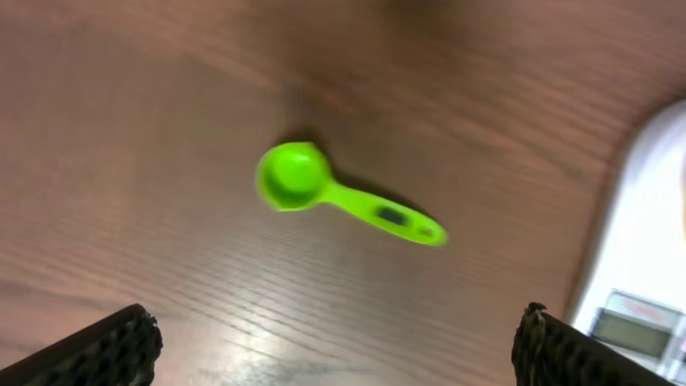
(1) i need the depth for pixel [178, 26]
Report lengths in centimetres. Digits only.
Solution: 28.0
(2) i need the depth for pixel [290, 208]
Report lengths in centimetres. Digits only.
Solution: 26.4
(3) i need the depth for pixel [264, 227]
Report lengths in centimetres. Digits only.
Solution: 28.3
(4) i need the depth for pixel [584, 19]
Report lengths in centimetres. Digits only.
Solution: 29.6
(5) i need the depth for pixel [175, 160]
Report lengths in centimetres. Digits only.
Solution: 27.9
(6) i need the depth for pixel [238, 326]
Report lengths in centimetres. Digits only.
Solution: 28.2
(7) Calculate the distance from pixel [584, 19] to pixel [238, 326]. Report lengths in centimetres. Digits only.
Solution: 35.3
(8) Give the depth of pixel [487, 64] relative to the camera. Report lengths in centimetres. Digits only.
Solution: 29.2
